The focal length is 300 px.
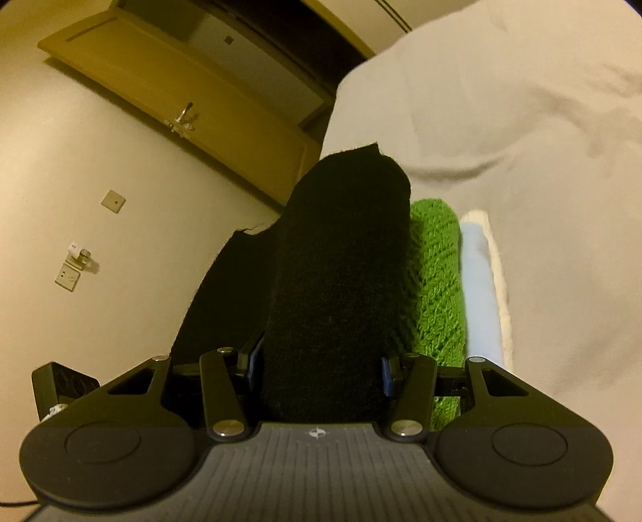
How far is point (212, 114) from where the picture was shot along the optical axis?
5.139ft

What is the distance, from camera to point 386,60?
78.5 cm

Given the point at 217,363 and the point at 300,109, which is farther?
the point at 300,109

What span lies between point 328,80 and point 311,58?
365mm

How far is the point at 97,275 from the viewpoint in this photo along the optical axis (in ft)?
3.391

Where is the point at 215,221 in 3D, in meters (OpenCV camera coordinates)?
(-0.592, -0.295, 1.612)

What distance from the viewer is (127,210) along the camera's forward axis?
1.227m

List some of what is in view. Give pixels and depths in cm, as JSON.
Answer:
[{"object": "wooden door", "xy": [193, 100], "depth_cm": 147.0}, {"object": "pale blue folded cloth", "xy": [480, 281], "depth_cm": 22.5}, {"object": "folded green knit", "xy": [435, 281], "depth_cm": 19.5}]

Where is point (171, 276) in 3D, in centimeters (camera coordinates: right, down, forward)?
(-71.0, 1.6, 131.3)

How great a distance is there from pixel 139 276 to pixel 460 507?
1433 millimetres

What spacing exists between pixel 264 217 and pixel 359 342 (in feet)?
6.150

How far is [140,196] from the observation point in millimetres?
1300

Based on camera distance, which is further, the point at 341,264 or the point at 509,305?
the point at 509,305

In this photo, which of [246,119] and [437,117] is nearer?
[437,117]

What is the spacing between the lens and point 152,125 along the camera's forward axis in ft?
4.772

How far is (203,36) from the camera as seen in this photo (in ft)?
7.244

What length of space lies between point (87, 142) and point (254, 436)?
1.750 m

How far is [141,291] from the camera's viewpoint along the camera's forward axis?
1176mm
